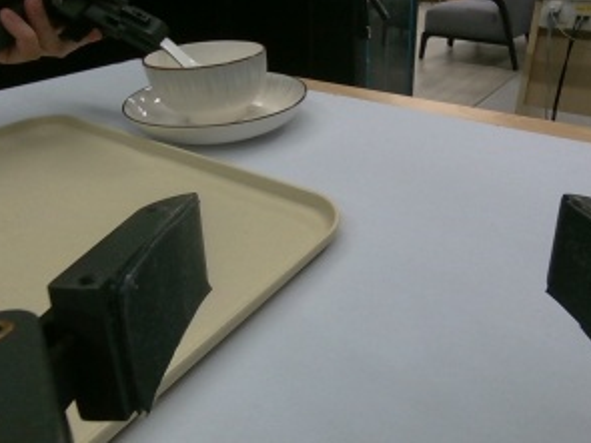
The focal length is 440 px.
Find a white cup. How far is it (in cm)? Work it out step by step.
Location: (209, 91)
Edges: (151, 82), (263, 82)
Size in the image = 263 − 151 = 112 px
Real size ≈ 9.9 cm
Distance from the camera = focal length × real size ÷ size in the image = 440 × 9.9 ÷ 112 = 38.9 cm
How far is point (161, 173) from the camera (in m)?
0.356
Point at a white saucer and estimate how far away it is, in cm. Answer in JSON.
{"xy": [137, 107], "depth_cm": 43.4}
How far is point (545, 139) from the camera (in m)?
0.414
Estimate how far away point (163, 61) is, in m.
0.432
